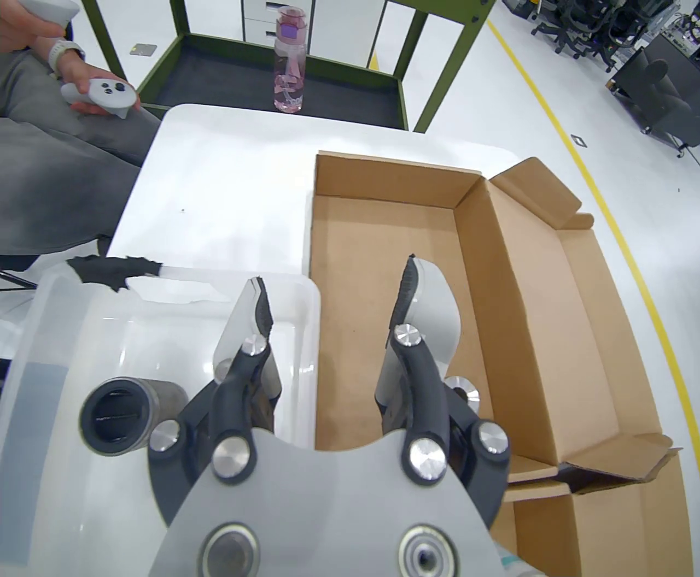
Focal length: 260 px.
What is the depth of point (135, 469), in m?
0.212
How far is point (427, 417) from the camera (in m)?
0.066
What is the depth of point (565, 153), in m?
1.625
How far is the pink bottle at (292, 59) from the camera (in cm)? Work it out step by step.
Physical size ≈ 7.2 cm
Edge pixels: (274, 58), (305, 60)
Size in pixels = √((305 - 274)² + (60 - 58)²) = 31 px
Distance = focal length · physical size / size in pixels = 260 · 7.2 / 31 = 60.4 cm
